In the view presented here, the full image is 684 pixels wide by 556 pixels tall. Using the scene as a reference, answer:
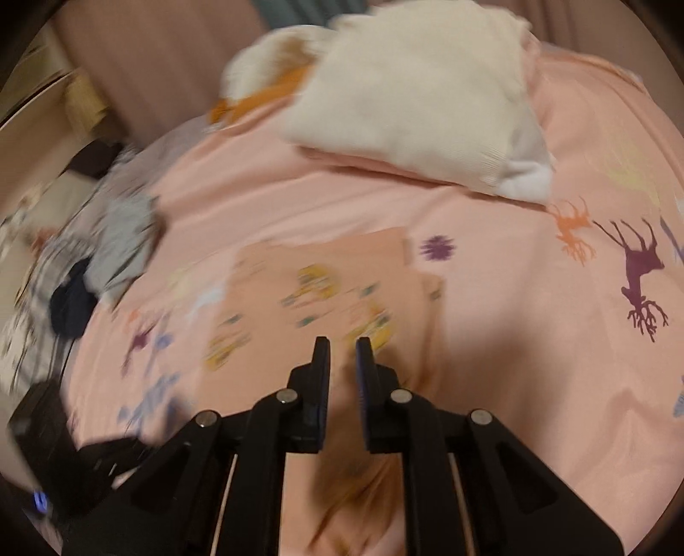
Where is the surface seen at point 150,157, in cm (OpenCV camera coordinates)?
(-80.6, -51.0, 78.6)

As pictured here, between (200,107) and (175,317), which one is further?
(200,107)

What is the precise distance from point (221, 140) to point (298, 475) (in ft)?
1.580

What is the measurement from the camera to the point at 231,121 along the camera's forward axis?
0.374 metres

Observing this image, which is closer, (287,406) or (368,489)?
(287,406)

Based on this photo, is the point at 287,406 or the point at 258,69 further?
the point at 258,69

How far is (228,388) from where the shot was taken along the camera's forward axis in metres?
0.176

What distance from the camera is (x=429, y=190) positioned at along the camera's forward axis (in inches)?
8.68

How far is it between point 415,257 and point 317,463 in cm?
15.8

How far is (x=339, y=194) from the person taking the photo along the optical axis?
28.2 centimetres

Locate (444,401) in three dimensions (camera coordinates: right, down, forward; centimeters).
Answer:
(5.8, 7.0, 13.0)

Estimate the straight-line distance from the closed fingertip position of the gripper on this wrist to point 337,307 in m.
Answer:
0.051

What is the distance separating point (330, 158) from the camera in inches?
11.42

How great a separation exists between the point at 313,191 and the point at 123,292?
1.536 ft

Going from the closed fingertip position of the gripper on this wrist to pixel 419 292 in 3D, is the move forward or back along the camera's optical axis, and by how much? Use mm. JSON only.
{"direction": "forward", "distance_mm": 35}

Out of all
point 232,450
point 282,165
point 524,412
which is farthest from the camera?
point 282,165

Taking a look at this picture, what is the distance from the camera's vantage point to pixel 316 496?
10.5cm

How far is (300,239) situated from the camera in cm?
25.9

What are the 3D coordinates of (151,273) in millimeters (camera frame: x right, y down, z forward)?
(-366, -11, 401)

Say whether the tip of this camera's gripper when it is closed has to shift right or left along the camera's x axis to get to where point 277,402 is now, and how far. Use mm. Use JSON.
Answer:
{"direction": "left", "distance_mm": 22}

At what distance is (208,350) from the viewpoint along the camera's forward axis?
202mm

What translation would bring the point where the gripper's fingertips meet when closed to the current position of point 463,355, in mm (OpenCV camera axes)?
(71, 9, 12)

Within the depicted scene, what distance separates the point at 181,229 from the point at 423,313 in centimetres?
48.7

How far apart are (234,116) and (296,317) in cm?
40.0

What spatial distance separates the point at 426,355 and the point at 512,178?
15.7 centimetres

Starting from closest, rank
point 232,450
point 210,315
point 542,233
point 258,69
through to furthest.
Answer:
point 232,450, point 542,233, point 210,315, point 258,69

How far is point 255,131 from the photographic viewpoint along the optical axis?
353 millimetres
